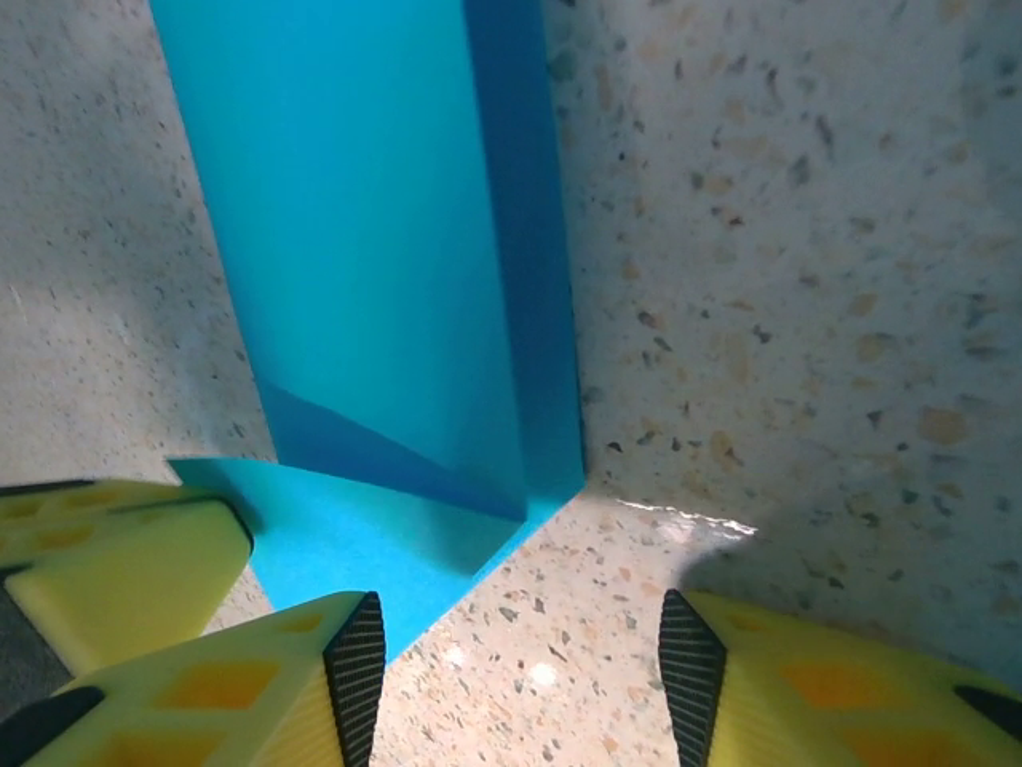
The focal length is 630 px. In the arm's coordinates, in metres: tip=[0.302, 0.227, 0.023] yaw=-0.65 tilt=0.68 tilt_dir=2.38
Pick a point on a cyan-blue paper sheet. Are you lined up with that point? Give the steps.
Cyan-blue paper sheet: pixel (374, 147)
Spot straight below the gripper: (581, 568)
Gap right in the picture ≈ -0.032 m
Gap up in the picture ≈ 0.066 m
Picture right, in the arm's axes = (cos(yaw), sin(yaw)) = (cos(-0.65), sin(-0.65)) = (0.796, -0.605)
Picture up, in the arm's axes = (-sin(yaw), cos(yaw)) = (0.605, 0.796)
Move = gap right × picture right + gap up × picture up = -0.032 × (0.796, -0.605) + 0.066 × (0.605, 0.796) = (0.014, 0.072) m
Target = tip + move = (0.302, 0.227) + (0.014, 0.072) = (0.316, 0.299) m
Length of the move = √(0.014² + 0.072²) = 0.073 m
Lined up (within 0.02 m)? 0.073 ≥ 0.02, so no
